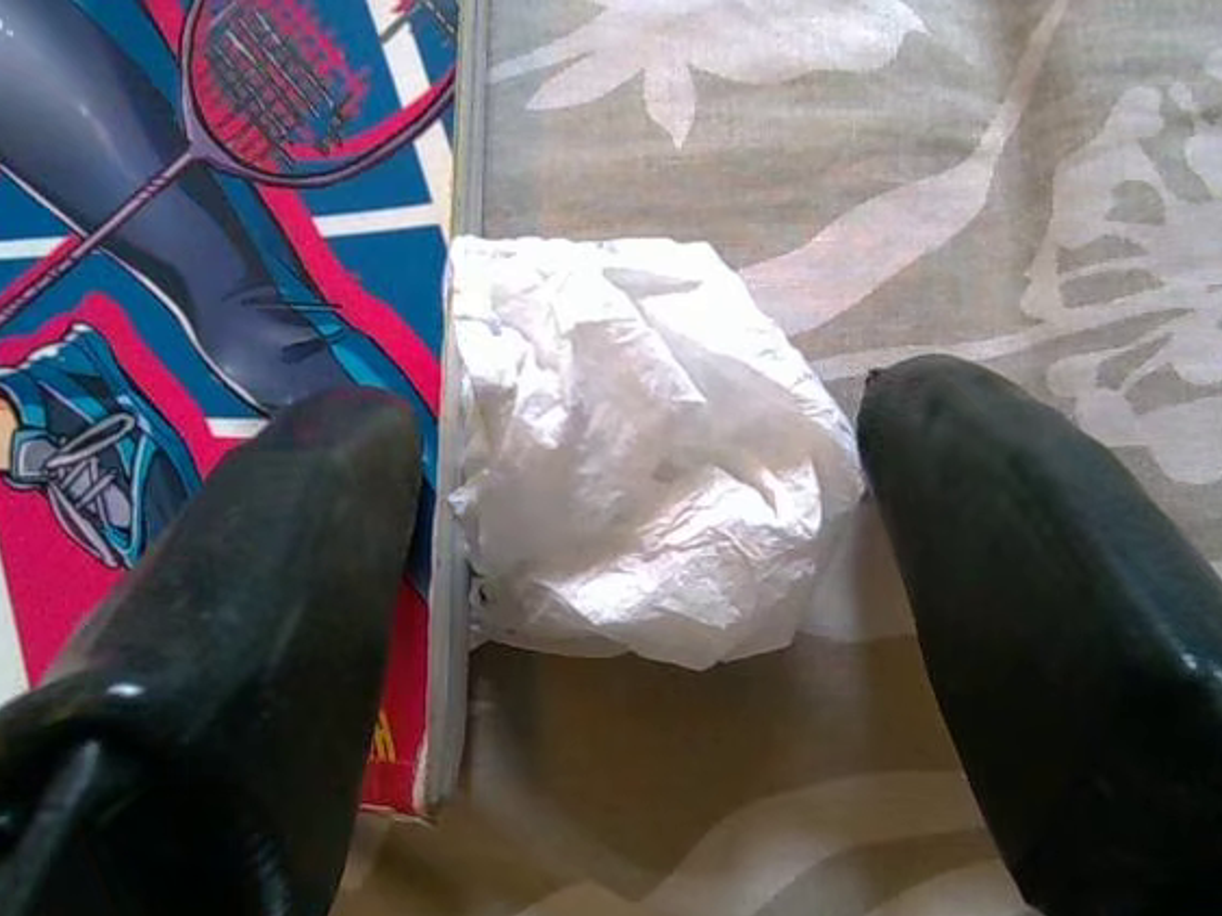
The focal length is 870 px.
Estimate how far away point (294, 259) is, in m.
0.112
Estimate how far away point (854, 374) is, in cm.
10.9
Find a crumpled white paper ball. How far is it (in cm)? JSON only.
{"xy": [643, 446], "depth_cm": 9.0}
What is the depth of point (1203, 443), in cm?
10.0
